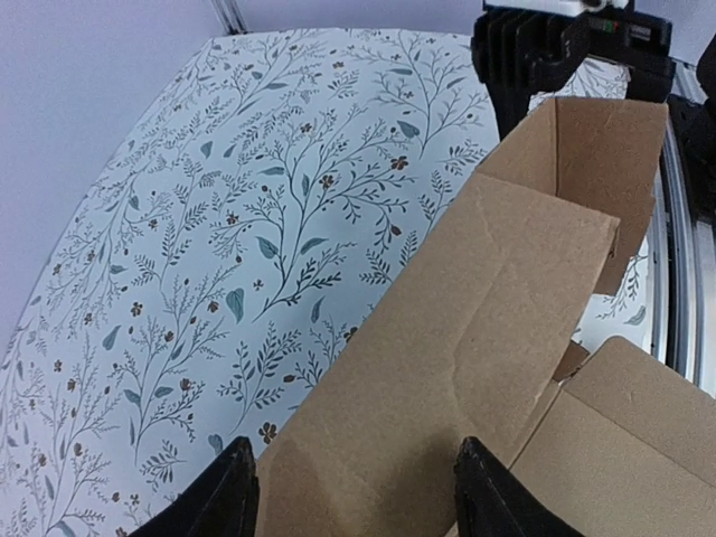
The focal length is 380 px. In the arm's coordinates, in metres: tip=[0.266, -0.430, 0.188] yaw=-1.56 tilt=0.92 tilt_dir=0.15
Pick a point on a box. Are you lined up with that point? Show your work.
Box: pixel (463, 352)
Where the gripper would land if it went straight down: (359, 459)
Error right in the picture ≈ 0.031 m
Error up in the picture ≈ 0.029 m
Picture right, in the arm's axes = (cos(yaw), sin(yaw)) = (cos(-1.56), sin(-1.56)) = (0.011, -1.000)
Picture up, in the arm's axes = (-sin(yaw), cos(yaw)) = (1.000, 0.011)
Move = error right · picture right + error up · picture up = 0.031 · (0.011, -1.000) + 0.029 · (1.000, 0.011) = (0.029, -0.031) m
Goal = tip + move = (0.266, -0.430) + (0.029, -0.031) = (0.295, -0.461) m
Distance to move = √(0.029² + (-0.031)²) = 0.042 m
Lined up (within 0.02 m)? 0.042 ≥ 0.02, so no
